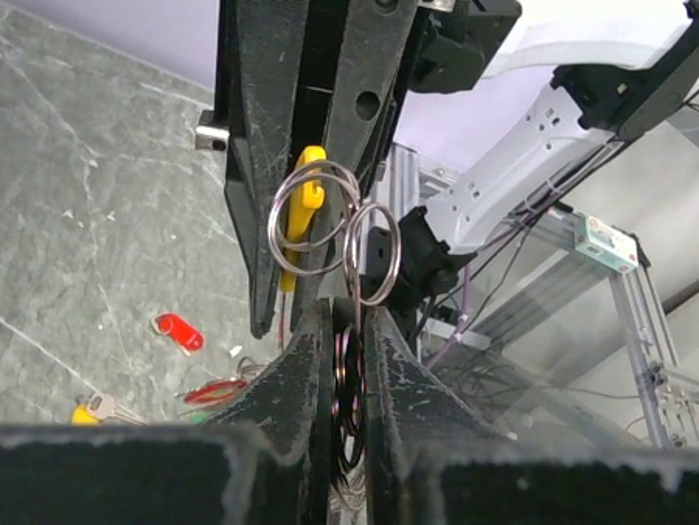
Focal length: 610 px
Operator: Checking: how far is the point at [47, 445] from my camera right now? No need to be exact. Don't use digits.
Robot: Four centimetres.
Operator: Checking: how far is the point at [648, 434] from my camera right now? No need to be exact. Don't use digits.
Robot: Ninety-four centimetres.
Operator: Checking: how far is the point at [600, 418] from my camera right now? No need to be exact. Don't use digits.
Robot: One hundred four centimetres.
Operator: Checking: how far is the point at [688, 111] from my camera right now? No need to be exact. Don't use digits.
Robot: Eighty-four centimetres.
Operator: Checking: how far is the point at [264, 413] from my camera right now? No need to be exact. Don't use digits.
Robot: Eight centimetres.
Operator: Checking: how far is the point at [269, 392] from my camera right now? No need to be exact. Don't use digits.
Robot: Nine centimetres.
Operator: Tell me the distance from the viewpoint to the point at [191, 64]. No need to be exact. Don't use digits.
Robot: Eighty-five centimetres.
